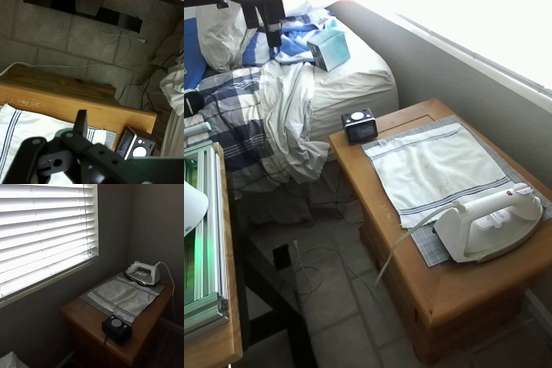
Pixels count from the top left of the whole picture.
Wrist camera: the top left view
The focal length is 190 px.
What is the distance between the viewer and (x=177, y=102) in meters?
0.766

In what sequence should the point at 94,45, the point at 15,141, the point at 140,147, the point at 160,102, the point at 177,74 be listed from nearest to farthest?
the point at 140,147 → the point at 15,141 → the point at 177,74 → the point at 160,102 → the point at 94,45

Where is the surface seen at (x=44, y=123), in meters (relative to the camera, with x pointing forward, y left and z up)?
(0.558, 0.137, -0.092)

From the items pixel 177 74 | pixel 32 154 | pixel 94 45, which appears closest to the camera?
pixel 32 154

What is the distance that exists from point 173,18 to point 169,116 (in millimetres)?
631

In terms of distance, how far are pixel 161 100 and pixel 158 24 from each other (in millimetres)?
486

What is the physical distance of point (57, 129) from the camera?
0.561 meters

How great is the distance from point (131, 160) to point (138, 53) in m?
1.166

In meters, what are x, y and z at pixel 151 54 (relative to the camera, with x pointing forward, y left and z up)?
(1.194, -0.383, 0.244)

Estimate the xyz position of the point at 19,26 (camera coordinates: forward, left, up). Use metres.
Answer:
(1.116, 0.419, 0.378)

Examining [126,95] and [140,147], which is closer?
[140,147]

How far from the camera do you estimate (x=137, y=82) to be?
1.239 m

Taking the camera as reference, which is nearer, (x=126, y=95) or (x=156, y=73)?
(x=156, y=73)

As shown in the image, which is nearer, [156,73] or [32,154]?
[32,154]

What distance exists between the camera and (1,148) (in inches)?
22.24

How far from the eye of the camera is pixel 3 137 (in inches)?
22.03

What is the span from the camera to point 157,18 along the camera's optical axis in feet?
3.778

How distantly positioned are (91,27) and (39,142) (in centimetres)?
110.7

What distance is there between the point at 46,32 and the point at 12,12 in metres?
0.209

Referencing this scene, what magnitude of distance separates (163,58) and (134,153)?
67.6cm

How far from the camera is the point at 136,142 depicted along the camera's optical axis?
1.720ft

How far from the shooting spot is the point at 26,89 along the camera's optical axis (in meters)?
0.544

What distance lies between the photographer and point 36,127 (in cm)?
55.8
